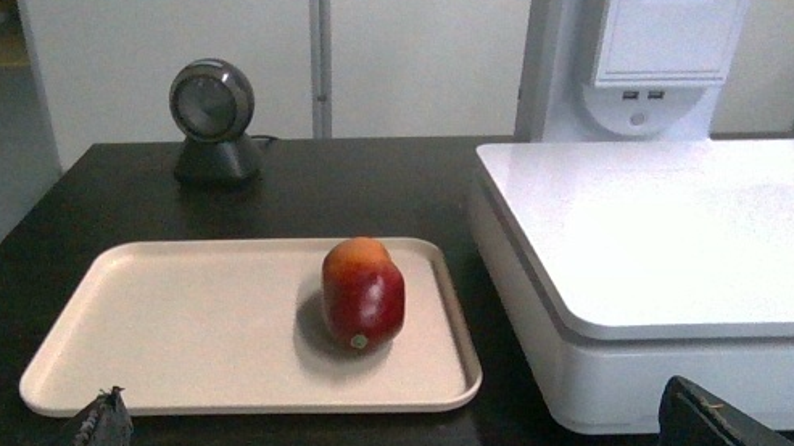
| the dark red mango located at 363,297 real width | 5.6 cm |
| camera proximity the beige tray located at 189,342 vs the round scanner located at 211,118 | The beige tray |
